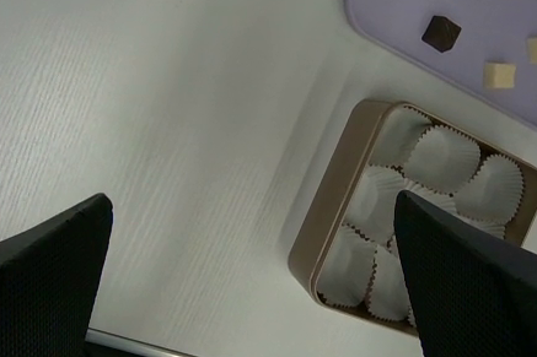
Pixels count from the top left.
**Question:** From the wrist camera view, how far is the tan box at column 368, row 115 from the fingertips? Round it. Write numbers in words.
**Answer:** Twenty-nine centimetres

